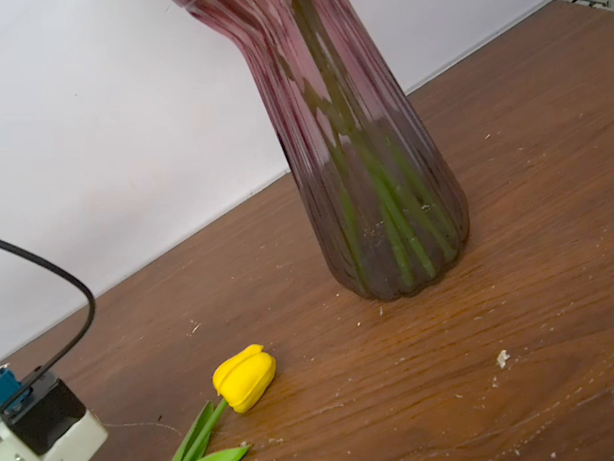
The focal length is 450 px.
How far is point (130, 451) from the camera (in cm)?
37.4
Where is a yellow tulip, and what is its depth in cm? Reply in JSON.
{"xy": [245, 377], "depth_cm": 32.0}
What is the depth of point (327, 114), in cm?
24.6
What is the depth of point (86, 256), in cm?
66.0
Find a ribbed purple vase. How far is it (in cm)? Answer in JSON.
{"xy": [350, 135], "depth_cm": 25.2}
